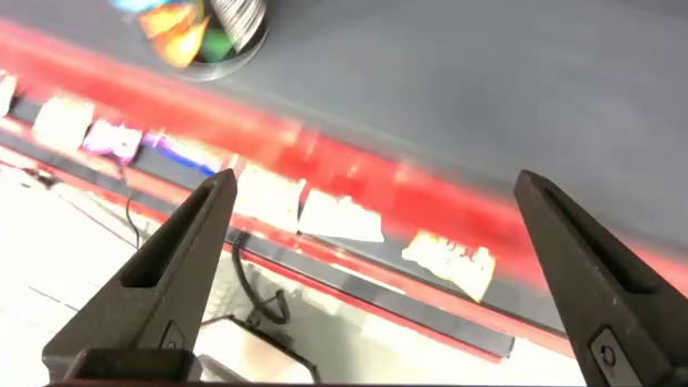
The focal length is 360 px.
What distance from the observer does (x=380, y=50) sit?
219 mm

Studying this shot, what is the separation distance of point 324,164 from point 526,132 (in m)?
0.11

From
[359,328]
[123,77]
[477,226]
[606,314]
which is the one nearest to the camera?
[606,314]

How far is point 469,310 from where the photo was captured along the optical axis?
582mm

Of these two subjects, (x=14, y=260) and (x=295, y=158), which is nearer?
(x=295, y=158)

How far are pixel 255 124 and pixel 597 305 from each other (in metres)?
0.18

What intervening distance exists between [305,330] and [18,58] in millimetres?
902

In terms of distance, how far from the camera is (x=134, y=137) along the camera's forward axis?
689 mm

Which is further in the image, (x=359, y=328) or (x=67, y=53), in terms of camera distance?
(x=359, y=328)

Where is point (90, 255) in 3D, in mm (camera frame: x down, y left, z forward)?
(189, 763, 1103)

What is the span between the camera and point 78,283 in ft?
3.56

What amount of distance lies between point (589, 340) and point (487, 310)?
0.53 m

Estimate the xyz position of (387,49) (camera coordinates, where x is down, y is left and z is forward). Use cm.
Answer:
(-8.6, -2.6, 22.0)

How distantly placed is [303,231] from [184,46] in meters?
0.46

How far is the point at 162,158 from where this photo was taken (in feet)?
2.21

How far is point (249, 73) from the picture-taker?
0.715 ft

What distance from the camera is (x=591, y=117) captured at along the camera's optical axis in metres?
0.20

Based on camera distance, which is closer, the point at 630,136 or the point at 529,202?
the point at 529,202

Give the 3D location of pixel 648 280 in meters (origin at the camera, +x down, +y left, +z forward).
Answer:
(0.019, -0.068, 0.080)

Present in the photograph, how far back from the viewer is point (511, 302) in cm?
56.7

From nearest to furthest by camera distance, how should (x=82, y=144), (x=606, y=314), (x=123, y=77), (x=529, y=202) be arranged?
(x=606, y=314) → (x=529, y=202) → (x=123, y=77) → (x=82, y=144)

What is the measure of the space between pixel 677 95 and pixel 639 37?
0.04 meters

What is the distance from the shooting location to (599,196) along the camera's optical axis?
18.0 centimetres
